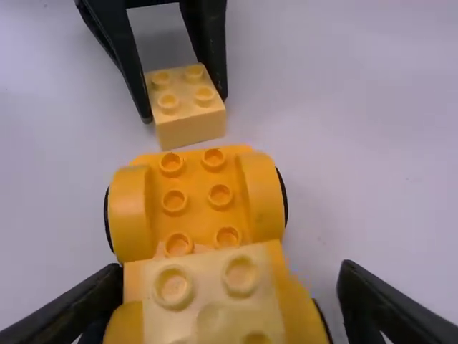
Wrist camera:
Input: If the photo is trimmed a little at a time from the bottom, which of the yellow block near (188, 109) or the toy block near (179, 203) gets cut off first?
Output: the toy block
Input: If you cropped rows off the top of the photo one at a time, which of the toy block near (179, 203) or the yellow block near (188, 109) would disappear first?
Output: the yellow block
